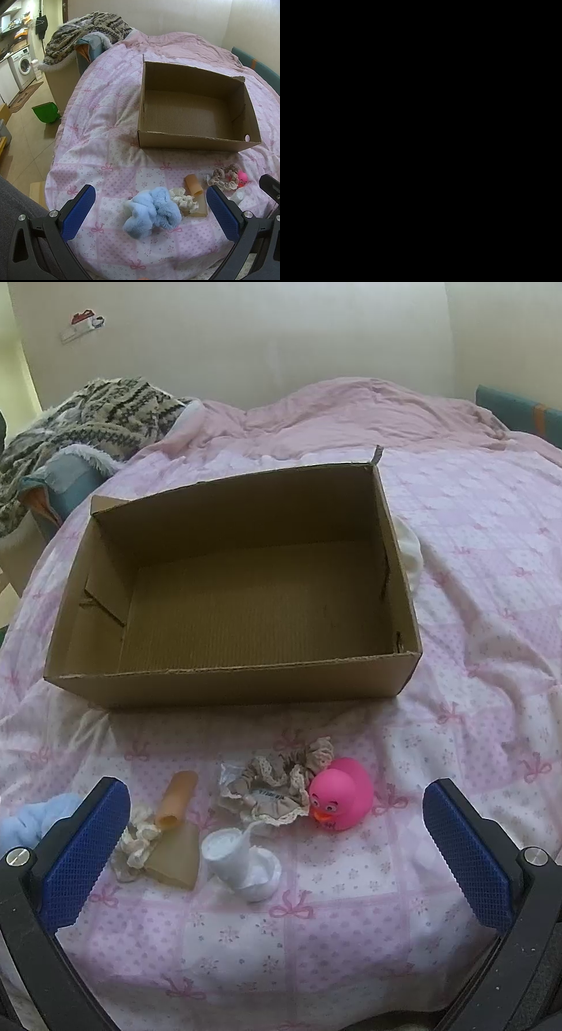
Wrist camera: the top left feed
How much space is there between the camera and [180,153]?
0.952 ft

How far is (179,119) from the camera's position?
335 millimetres

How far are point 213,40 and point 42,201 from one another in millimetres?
2417

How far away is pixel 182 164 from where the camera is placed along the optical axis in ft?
0.90

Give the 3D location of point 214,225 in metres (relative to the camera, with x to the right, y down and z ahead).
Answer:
(0.128, 0.149, 0.167)

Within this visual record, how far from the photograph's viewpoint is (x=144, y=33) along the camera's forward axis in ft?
3.84

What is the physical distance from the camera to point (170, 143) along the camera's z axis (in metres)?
0.26

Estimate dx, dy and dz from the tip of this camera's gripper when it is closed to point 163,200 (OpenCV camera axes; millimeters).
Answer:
(22, 45, 45)

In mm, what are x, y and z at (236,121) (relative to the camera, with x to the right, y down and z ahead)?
(281, -57, 315)

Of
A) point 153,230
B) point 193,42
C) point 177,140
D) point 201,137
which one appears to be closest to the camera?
point 153,230

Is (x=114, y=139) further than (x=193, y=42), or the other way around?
(x=193, y=42)

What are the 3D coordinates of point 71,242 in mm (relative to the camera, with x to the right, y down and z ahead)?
(-126, 176, 157)

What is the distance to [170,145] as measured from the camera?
0.904ft

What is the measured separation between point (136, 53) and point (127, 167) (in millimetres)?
789

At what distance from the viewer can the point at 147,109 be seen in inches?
13.75

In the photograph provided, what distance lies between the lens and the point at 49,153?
863mm

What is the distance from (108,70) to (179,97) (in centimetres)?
30.3

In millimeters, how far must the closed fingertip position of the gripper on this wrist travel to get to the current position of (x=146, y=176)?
130

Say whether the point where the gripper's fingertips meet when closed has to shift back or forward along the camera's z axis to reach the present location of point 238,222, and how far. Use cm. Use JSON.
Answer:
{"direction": "back", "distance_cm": 7.8}

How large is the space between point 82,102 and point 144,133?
0.25 meters

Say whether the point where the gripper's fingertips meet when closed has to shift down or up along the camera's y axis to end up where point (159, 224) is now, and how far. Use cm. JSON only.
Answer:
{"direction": "down", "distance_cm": 7.6}

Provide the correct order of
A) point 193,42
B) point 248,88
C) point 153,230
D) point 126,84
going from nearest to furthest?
1. point 153,230
2. point 126,84
3. point 248,88
4. point 193,42

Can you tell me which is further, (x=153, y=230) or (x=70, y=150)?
(x=70, y=150)

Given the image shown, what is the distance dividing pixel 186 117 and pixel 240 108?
168mm

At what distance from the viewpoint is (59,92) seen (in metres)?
0.79

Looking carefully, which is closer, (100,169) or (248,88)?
(100,169)

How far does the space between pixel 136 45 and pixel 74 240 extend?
3.988ft
